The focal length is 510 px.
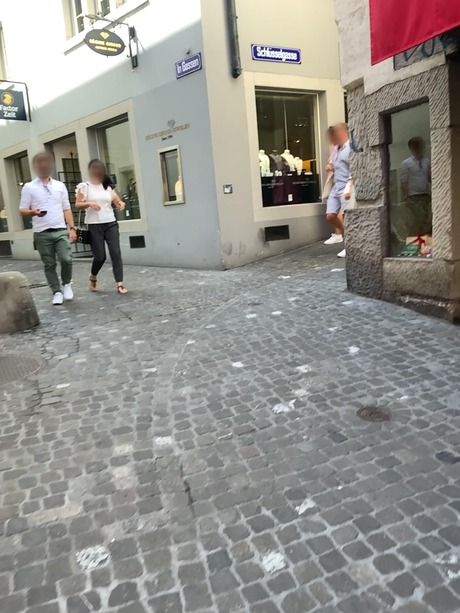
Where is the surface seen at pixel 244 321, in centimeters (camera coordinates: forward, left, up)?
(464, -12, -15)

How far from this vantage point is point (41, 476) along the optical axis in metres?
2.34

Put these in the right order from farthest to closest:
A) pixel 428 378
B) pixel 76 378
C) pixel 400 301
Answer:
pixel 400 301
pixel 76 378
pixel 428 378

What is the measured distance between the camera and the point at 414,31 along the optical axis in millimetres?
3031

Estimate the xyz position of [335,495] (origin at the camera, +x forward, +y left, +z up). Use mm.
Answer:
(2084, -426, -778)

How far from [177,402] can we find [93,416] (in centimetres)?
49

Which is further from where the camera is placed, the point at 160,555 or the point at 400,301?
the point at 400,301

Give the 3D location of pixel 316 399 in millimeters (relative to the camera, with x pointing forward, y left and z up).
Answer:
(2969, -495, -553)

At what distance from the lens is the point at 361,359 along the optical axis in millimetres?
3533

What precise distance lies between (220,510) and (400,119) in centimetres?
376

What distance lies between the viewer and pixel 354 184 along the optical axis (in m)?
4.80

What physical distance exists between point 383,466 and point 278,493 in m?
0.50

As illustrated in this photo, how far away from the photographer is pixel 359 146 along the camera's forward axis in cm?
472

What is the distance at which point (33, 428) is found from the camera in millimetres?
2816

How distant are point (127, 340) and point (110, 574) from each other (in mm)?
2766

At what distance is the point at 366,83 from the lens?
14.7 ft

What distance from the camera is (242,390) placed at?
3180mm

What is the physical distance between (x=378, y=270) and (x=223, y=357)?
73.7 inches

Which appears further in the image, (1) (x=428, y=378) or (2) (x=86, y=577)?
(1) (x=428, y=378)

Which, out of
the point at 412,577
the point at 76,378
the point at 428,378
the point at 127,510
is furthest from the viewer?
the point at 76,378

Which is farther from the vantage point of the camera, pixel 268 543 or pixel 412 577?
pixel 268 543

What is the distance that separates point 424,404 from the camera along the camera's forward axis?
9.22 feet

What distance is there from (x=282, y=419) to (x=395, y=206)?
112 inches
